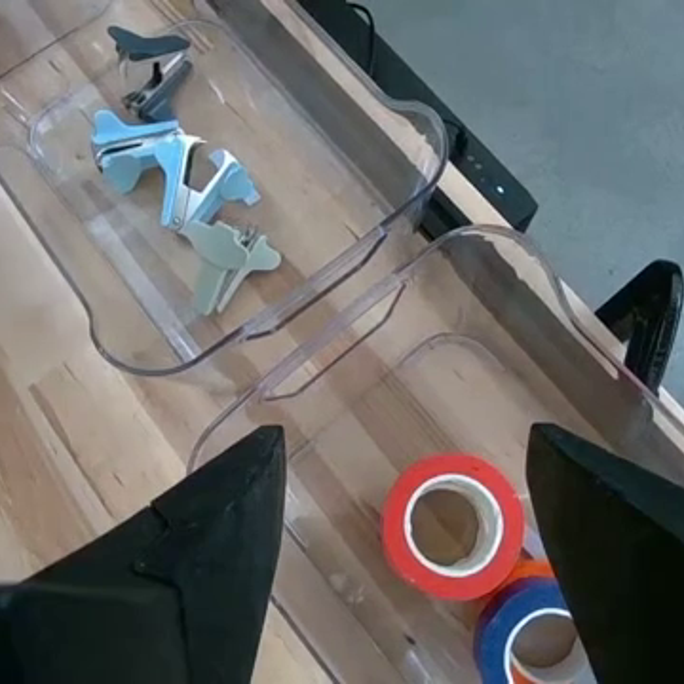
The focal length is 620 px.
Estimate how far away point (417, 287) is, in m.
0.349
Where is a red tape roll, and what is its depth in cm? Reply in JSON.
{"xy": [456, 474], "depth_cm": 26.8}
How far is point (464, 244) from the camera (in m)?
0.330
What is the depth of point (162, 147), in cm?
35.1
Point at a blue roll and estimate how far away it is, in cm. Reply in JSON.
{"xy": [529, 599], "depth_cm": 25.2}
